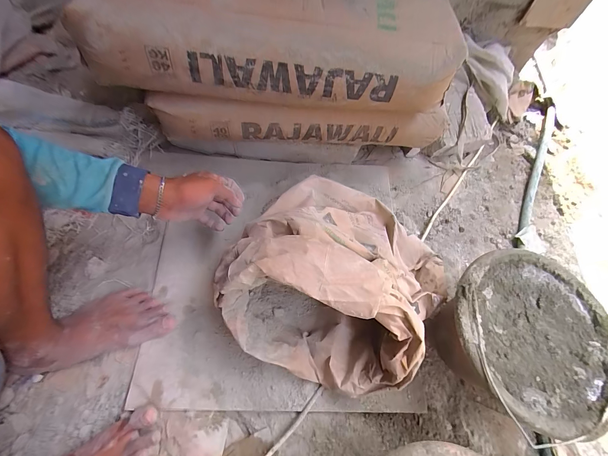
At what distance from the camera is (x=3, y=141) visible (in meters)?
0.240

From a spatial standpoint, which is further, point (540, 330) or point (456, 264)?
point (456, 264)

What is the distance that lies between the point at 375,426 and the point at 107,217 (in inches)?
25.36

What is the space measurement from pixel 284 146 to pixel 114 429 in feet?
1.899

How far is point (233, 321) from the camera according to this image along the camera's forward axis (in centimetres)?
42.8

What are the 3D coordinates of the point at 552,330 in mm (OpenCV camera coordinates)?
(380, 157, 445)

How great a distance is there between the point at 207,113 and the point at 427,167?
52.4 cm

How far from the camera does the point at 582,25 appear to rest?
120.9cm

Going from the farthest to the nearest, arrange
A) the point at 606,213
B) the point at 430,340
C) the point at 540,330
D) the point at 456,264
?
the point at 606,213, the point at 456,264, the point at 430,340, the point at 540,330

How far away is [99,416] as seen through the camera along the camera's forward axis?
1.568 ft

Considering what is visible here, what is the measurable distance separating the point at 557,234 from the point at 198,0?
0.892 m

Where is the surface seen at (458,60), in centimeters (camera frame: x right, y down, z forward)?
(22.7, -24.5, 42.7)

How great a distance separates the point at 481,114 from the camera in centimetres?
72.6

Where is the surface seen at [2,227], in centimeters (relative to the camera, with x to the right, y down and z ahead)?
(-26.1, -0.1, 25.1)

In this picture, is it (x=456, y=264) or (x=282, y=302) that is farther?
(x=456, y=264)

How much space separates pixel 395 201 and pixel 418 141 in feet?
0.468

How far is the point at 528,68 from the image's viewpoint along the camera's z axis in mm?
925

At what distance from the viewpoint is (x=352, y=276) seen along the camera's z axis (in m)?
0.343

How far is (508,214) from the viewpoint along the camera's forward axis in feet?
2.357

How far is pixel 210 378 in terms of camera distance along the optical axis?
491 mm

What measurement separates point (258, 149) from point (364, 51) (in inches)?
12.25

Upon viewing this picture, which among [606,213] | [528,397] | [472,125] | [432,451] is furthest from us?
[606,213]

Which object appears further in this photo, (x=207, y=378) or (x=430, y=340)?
(x=430, y=340)
